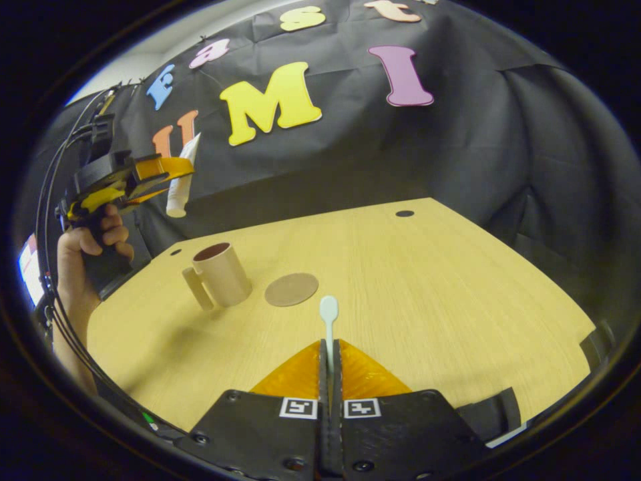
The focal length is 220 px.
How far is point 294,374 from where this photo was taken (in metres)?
0.092

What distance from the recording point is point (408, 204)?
583 mm

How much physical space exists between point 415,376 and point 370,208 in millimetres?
548

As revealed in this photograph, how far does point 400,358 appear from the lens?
154mm

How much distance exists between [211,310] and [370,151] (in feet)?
1.928

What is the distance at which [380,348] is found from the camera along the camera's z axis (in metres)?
0.172

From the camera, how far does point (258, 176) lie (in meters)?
0.661

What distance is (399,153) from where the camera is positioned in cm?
54.5

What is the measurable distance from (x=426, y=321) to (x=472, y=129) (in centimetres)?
63.8

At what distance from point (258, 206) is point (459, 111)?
0.753 metres

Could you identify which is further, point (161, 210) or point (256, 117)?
point (161, 210)

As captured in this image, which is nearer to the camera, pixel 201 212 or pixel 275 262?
pixel 275 262

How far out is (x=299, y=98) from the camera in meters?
0.529

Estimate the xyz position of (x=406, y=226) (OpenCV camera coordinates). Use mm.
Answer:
(184, -34, 435)

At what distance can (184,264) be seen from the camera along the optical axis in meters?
0.537

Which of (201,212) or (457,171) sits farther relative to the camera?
(201,212)

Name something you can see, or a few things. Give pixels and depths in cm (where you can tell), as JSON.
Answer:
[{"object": "cup", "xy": [222, 272], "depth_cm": 27.7}, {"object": "coaster", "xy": [291, 289], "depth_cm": 30.7}, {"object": "toothbrush", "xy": [329, 327]}]

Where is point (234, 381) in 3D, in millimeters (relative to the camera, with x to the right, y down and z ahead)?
(-91, 159, 158)
